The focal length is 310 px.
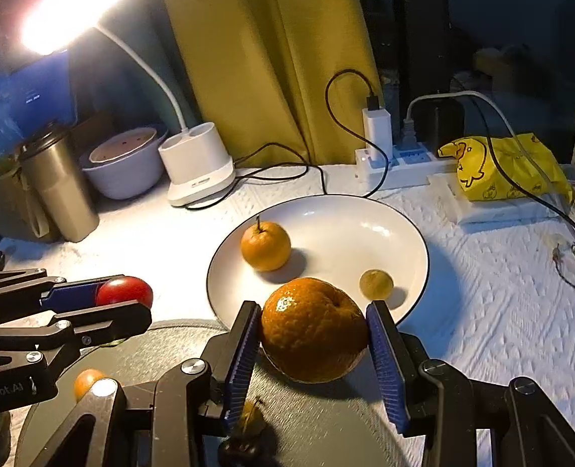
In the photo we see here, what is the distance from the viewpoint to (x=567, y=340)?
5.79 inches

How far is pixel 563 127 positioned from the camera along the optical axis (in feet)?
1.226

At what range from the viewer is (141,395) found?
0.235ft

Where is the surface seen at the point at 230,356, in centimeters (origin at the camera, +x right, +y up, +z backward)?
(-1.7, -3.7, -8.6)

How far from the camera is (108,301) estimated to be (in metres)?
0.151

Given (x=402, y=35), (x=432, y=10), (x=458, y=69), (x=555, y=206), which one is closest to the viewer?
(x=555, y=206)

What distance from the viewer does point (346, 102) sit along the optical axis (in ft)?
1.168

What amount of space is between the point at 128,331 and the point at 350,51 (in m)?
0.342

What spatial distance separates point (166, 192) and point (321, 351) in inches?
16.31

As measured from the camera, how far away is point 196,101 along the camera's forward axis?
0.422 meters

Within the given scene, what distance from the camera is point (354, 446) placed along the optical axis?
5.73 inches

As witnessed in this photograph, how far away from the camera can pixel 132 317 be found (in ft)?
0.453

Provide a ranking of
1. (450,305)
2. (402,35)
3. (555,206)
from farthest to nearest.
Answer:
(402,35)
(555,206)
(450,305)

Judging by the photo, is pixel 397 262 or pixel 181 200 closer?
pixel 397 262

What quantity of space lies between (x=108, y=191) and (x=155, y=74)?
0.196 metres

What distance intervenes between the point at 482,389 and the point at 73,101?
0.632 metres

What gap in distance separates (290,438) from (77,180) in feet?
1.327

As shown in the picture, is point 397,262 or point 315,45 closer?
point 397,262

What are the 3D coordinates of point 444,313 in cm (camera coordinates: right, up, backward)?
(11.6, -6.1, -20.5)

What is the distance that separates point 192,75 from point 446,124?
342mm

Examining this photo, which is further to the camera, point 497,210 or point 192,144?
point 192,144

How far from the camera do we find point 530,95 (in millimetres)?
356

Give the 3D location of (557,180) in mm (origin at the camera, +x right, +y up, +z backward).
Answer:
(271, 52, -221)
